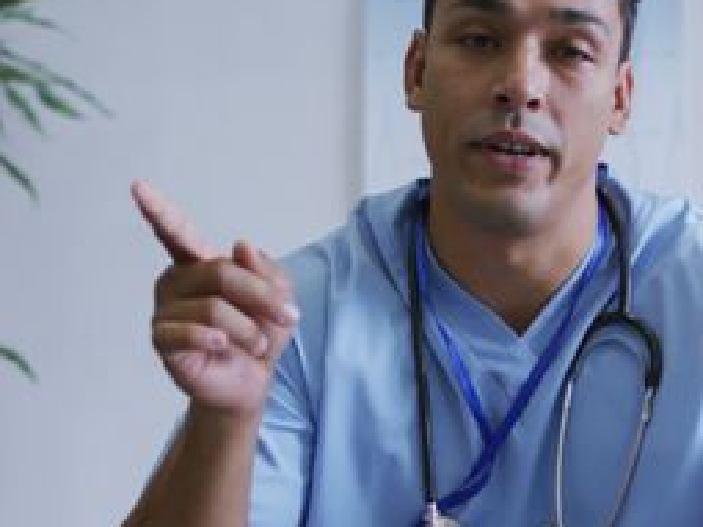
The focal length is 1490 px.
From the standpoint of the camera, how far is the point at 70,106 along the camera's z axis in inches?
108

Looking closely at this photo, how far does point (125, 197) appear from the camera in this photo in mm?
2775

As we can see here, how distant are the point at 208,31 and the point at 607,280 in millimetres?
1509

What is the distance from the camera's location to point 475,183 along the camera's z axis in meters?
1.43

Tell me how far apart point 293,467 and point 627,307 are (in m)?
0.34

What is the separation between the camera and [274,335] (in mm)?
1080

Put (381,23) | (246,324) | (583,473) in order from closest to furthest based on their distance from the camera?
(246,324), (583,473), (381,23)

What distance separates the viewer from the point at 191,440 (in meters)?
1.16

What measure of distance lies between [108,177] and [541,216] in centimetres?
150

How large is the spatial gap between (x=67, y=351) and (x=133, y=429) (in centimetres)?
18

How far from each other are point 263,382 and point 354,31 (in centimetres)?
172

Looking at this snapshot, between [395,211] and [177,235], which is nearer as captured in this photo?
[177,235]

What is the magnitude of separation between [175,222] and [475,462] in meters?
0.43

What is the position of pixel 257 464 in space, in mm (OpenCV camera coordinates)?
(-82, 178, 1331)

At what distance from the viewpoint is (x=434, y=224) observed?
1.50 metres

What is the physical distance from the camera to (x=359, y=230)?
60.0 inches

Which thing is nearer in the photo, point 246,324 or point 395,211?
point 246,324

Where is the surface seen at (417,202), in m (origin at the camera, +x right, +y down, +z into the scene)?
(0.07, -0.06, 1.54)

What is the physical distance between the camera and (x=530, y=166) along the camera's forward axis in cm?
142

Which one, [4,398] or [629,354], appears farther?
[4,398]

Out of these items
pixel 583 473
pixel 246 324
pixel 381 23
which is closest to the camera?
pixel 246 324

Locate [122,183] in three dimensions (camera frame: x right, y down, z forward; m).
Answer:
(-0.41, -0.15, 2.79)

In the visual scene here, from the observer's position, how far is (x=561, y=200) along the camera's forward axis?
56.6 inches
